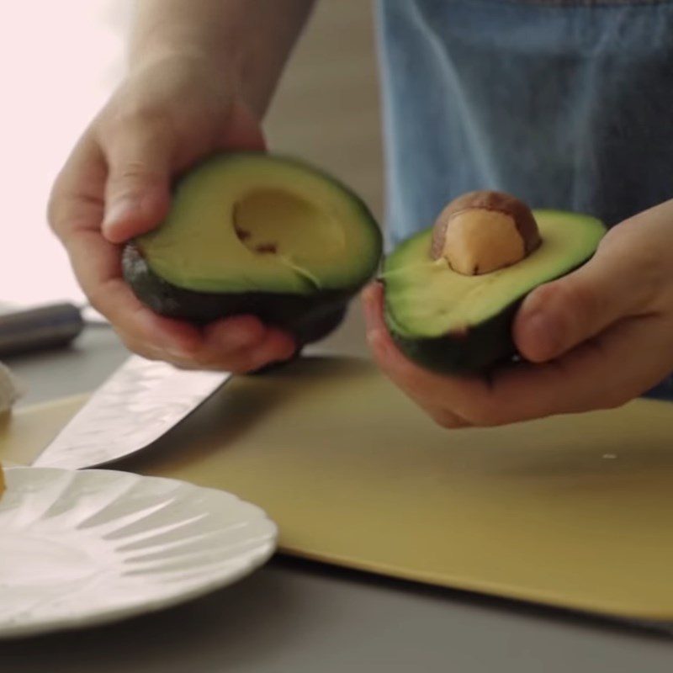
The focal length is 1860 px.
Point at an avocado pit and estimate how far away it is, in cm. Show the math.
Location: (484, 233)
Edge pixels: (431, 242), (537, 224)
Span in pixels = sqrt((537 - 431)^2 + (242 - 224)^2) = 108 px
True span: about 4.1 cm
Distance = focal length * true span / span in pixels = 1860 * 4.1 / 108 = 70.6 cm
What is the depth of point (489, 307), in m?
0.683
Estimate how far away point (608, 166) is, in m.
0.903
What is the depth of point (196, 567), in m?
0.613
